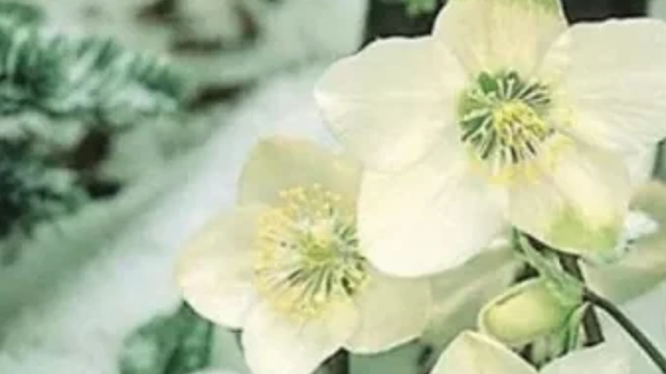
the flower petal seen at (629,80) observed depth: 55 cm
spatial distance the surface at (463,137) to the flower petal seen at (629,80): 3 cm
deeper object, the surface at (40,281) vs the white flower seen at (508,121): the surface at (40,281)
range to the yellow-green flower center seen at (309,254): 57 cm
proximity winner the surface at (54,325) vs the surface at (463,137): the surface at (463,137)
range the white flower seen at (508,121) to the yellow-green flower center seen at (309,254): 5 cm
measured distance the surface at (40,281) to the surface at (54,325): 4 cm
